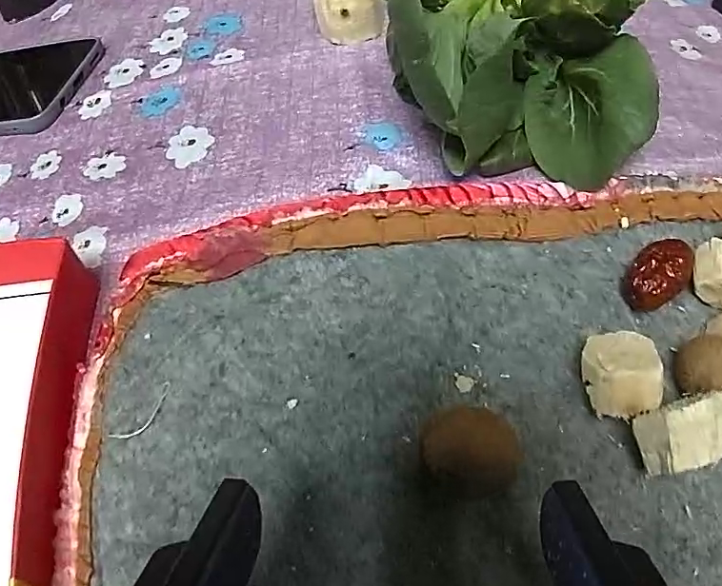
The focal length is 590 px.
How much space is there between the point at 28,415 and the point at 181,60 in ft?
0.70

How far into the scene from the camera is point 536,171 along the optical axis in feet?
0.72

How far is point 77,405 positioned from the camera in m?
0.17

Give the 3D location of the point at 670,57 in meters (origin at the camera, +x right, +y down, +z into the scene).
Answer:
(0.169, -0.136, 0.277)

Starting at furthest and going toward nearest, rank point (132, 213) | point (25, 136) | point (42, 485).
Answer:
point (25, 136) → point (132, 213) → point (42, 485)

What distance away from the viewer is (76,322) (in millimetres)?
181

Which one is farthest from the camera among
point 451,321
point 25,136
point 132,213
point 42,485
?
point 25,136

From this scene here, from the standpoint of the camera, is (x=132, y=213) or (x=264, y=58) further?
(x=264, y=58)

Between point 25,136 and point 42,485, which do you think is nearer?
point 42,485

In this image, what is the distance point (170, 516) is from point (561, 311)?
0.445 ft

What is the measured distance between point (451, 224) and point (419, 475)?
8.6 cm

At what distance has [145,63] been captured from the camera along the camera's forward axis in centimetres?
29.3

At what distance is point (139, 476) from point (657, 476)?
0.503 ft

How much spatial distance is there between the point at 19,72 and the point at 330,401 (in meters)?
0.28

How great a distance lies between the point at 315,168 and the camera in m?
0.23

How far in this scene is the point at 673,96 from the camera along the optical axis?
0.26 meters

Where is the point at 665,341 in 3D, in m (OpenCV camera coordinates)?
(0.100, 0.015, 0.174)

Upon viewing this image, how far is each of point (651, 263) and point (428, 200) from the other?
0.08 m

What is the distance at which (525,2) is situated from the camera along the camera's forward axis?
0.726 feet

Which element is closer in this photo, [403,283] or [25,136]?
[403,283]

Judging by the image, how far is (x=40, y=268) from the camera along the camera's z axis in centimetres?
19.5

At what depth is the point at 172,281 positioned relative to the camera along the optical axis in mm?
195

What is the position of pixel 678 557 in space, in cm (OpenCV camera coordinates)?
(9.0, 7.5, 13.7)
